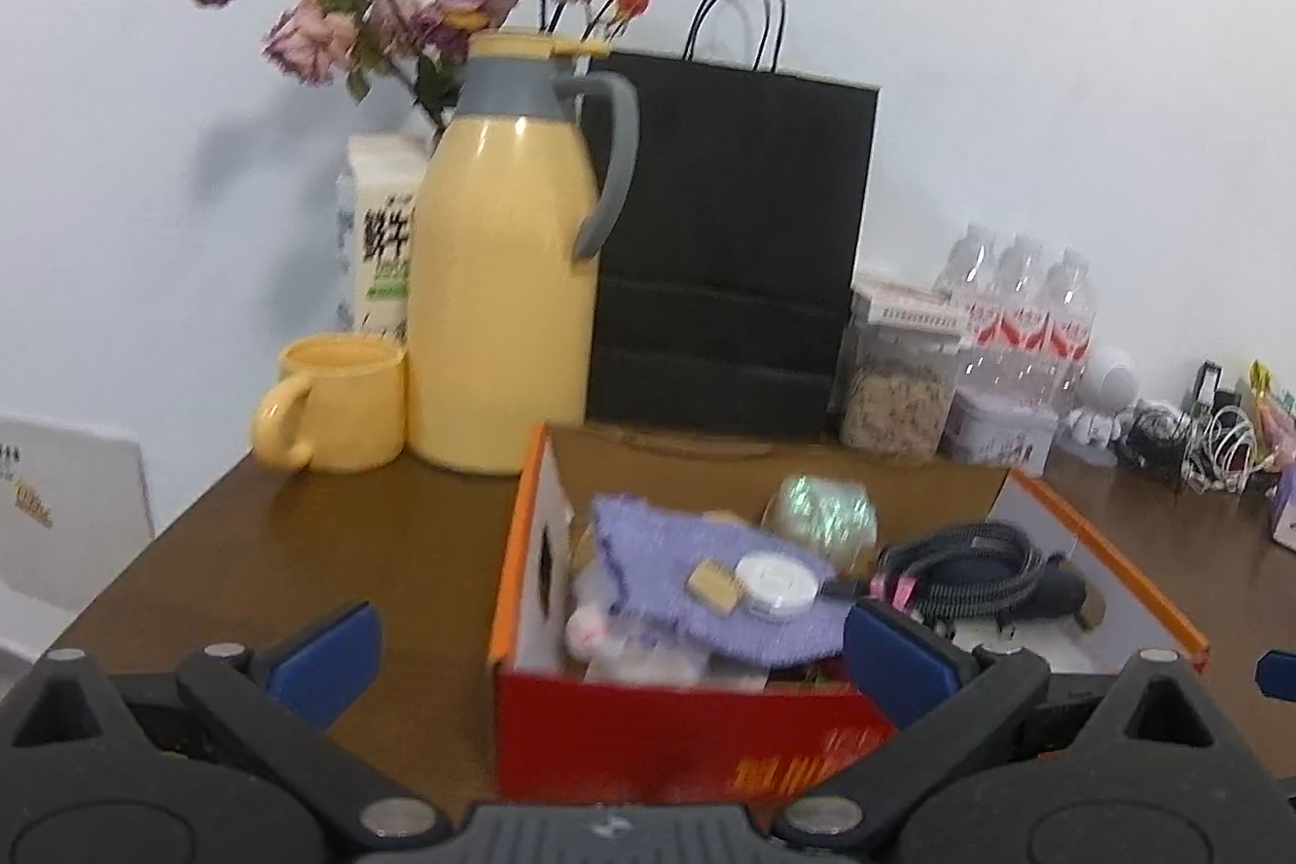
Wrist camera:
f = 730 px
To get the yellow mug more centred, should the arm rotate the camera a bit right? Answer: no
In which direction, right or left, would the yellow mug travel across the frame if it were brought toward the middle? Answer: right
